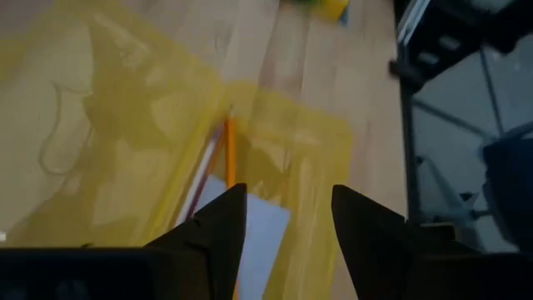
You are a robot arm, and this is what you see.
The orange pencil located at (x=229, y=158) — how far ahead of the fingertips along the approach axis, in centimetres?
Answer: 13.0
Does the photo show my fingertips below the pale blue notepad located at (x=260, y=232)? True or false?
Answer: false
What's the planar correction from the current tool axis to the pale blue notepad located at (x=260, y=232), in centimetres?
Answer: left: 1.8, down: 8.8
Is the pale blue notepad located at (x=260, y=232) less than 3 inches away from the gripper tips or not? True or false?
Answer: false
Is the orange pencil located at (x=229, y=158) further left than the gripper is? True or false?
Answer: true
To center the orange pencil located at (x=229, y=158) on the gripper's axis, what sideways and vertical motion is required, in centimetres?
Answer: left: 4.6, down: 3.3
